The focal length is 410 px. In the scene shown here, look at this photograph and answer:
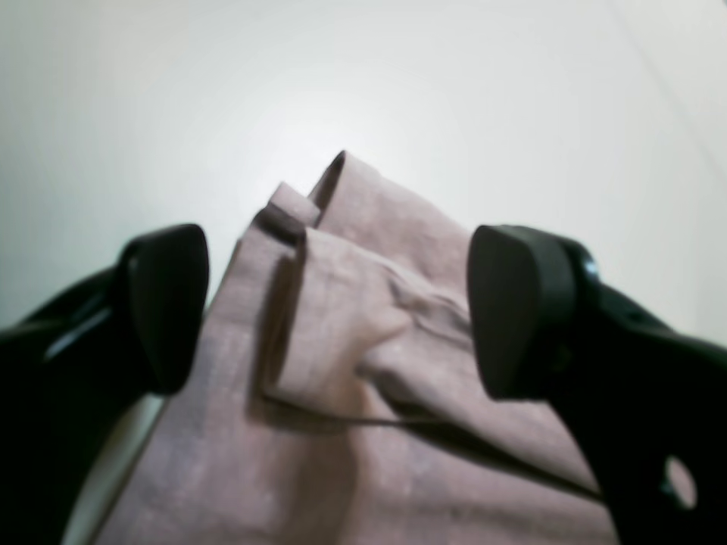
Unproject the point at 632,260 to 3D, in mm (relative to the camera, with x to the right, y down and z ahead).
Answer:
(163, -7, 258)

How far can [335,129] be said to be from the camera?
0.19 m

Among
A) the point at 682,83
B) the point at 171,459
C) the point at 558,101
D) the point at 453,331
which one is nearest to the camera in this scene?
the point at 171,459

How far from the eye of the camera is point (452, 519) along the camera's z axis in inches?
6.35

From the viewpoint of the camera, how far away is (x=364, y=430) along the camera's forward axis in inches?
6.16

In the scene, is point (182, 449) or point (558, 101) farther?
point (558, 101)

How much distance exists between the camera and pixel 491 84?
0.25 metres

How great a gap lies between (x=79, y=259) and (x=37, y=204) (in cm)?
2.3

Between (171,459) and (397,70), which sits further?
(397,70)

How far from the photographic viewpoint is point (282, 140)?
0.18 m

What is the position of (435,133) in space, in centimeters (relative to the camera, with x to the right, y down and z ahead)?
(3.8, -7.3, 22.0)

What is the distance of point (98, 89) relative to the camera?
152mm

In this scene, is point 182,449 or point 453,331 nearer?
point 182,449

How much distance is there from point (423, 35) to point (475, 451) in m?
0.22

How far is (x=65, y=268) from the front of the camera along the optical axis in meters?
0.13

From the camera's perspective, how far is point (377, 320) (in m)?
0.17

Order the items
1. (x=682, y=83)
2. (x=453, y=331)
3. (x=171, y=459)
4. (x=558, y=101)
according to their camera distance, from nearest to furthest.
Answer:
(x=171, y=459), (x=453, y=331), (x=558, y=101), (x=682, y=83)

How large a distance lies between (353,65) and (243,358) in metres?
0.16

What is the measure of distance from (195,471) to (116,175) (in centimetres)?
10.7

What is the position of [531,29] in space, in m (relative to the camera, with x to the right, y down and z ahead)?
(0.116, -0.168, 0.290)

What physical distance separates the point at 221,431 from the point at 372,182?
0.401 feet

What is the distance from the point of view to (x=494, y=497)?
17.1 centimetres

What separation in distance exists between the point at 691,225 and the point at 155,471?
35.4 cm
